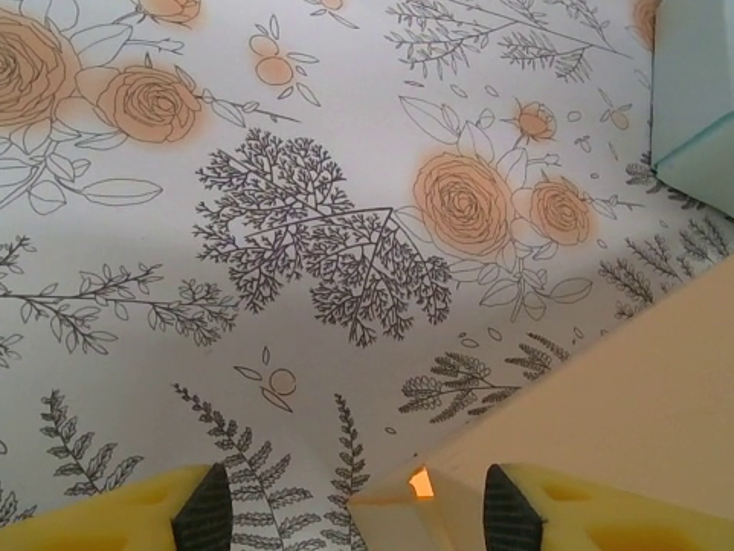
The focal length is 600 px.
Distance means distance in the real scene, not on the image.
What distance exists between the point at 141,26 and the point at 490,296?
0.459 ft

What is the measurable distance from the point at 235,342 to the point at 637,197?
175 millimetres

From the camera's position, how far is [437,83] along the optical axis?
22.2 cm

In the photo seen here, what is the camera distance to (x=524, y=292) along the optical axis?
0.20m

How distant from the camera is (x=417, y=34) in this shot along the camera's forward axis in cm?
22.7

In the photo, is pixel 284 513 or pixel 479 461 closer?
pixel 479 461

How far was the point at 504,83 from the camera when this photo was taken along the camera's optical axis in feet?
0.78

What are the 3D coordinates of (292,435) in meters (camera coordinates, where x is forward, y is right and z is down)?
(0.157, -0.020, 0.042)

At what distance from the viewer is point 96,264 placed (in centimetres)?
15.2

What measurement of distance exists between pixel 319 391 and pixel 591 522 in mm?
101

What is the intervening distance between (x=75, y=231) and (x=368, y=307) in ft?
0.27

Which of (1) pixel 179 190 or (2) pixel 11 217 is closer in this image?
(2) pixel 11 217

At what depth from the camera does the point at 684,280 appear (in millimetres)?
238

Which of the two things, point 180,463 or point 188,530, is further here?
point 180,463

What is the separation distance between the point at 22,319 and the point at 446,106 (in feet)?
0.51

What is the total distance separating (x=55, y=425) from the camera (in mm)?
136

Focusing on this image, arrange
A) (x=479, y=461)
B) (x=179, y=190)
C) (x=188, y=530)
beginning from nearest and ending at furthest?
(x=188, y=530), (x=479, y=461), (x=179, y=190)

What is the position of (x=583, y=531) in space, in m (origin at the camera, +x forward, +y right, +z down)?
(0.069, 0.025, 0.029)

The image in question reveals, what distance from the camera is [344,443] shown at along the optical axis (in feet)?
0.53

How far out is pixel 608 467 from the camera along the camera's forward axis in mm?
121

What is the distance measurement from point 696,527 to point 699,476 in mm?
55

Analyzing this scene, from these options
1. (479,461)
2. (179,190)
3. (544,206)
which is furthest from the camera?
(544,206)

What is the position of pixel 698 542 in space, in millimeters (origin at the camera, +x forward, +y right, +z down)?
(66, 36, 29)
